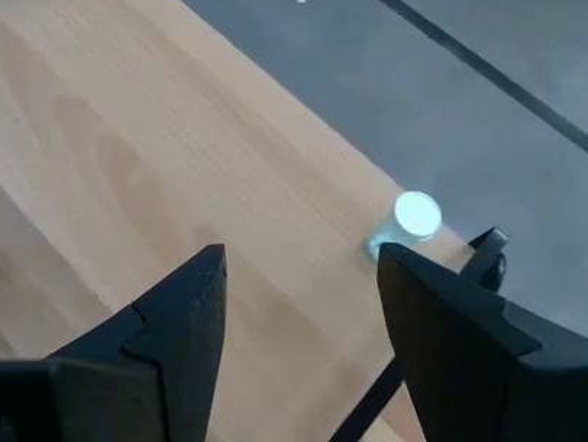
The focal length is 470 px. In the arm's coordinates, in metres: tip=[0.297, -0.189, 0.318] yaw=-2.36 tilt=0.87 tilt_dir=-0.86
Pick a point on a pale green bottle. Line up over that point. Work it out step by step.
Pale green bottle: pixel (413, 222)
Going straight down, the gripper lands at: (254, 366)
Error right in the image ~ 0.080 m
Error up in the image ~ 0.066 m
Image right, in the arm's axes = (cos(yaw), sin(yaw)) = (cos(-2.36), sin(-2.36)) = (-0.710, -0.704)
Image up, in the arm's axes = (-sin(yaw), cos(yaw)) = (0.704, -0.710)
Move = error right * image right + error up * image up = 0.080 * (-0.710, -0.704) + 0.066 * (0.704, -0.710) = (-0.010, -0.103) m
New position = tip + move = (0.297, -0.189) + (-0.010, -0.103) = (0.287, -0.292) m
Length of the move = sqrt((-0.010)**2 + (-0.103)**2) = 0.103 m
Lined up before moving (within 0.02 m)? 0.103 >= 0.02, so no
